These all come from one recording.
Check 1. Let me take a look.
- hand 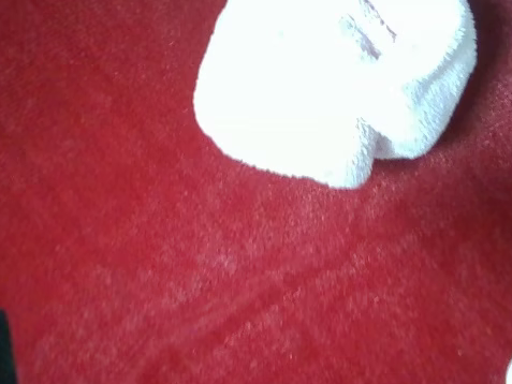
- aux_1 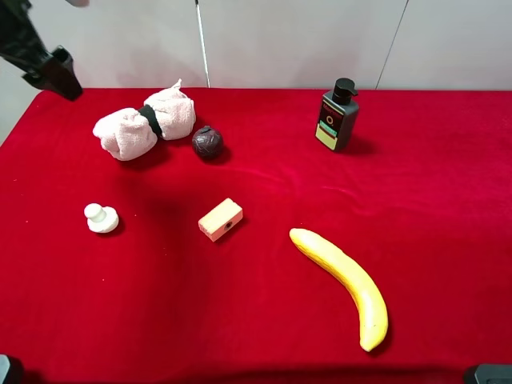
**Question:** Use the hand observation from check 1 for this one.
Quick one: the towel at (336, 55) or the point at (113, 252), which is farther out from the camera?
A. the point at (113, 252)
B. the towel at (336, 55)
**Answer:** A

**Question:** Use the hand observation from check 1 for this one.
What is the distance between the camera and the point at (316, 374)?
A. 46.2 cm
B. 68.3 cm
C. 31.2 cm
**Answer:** C

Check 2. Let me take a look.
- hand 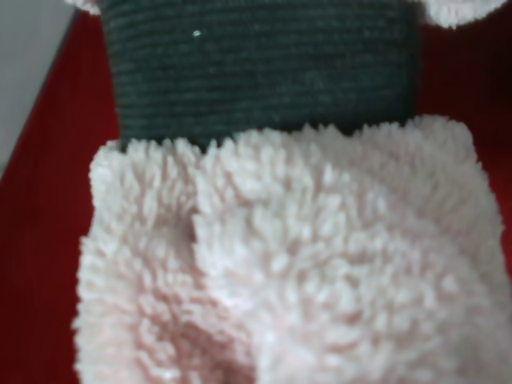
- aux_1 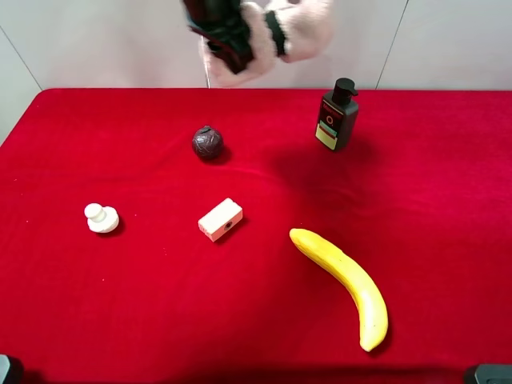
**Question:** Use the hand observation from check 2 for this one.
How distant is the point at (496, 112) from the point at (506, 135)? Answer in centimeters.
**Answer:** 1.5 cm

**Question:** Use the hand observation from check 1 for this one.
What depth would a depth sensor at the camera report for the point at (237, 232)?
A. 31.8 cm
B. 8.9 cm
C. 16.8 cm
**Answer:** A

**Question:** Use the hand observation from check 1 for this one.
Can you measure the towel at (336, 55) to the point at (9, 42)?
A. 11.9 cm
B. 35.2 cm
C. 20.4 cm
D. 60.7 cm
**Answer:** C

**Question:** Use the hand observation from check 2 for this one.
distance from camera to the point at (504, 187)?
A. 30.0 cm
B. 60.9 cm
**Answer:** A

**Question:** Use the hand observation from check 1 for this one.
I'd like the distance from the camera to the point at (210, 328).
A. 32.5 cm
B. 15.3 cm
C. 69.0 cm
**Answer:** A

